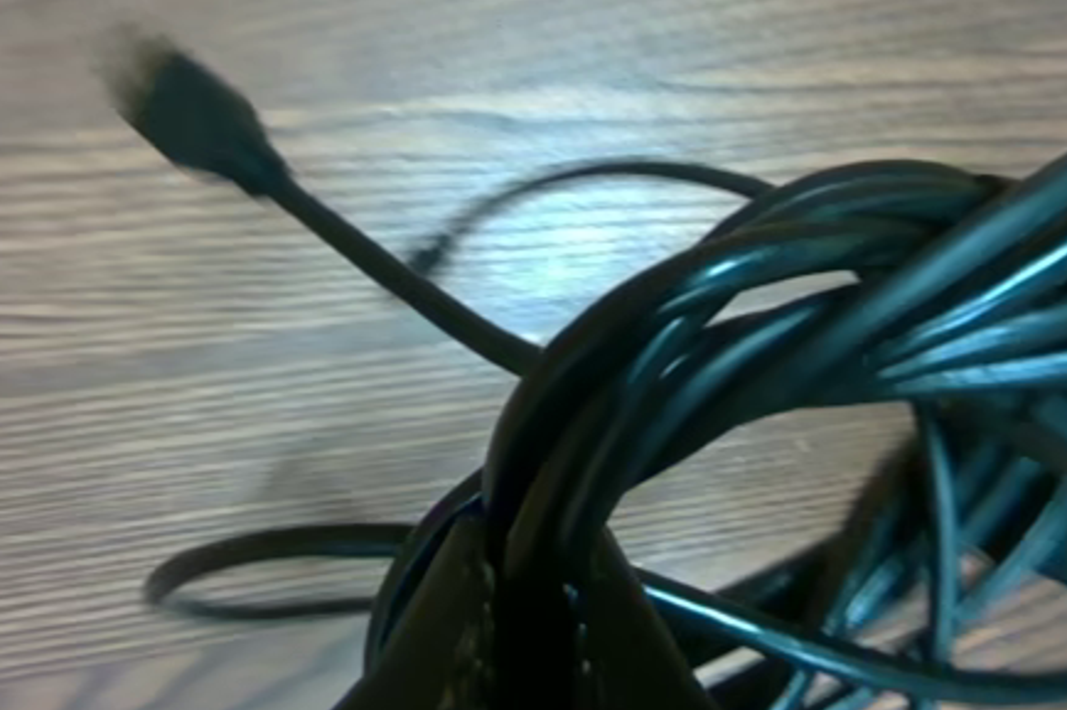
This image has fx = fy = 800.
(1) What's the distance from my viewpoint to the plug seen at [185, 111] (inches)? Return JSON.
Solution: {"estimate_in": 10.1}
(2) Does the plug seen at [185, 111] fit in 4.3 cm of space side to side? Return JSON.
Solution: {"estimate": true}
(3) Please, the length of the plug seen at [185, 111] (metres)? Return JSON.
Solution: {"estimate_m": 0.068}
